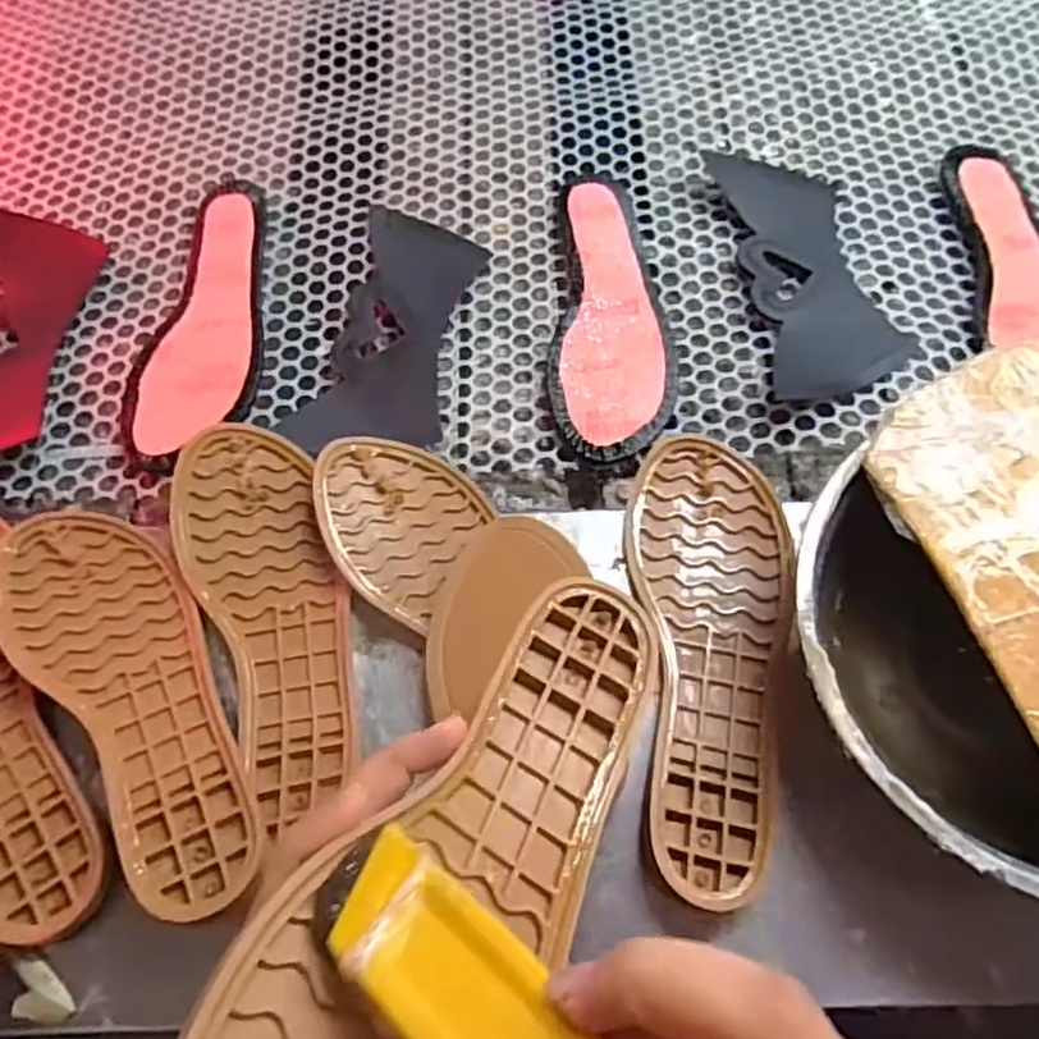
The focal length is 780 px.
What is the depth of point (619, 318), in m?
0.501
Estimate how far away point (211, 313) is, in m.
0.515
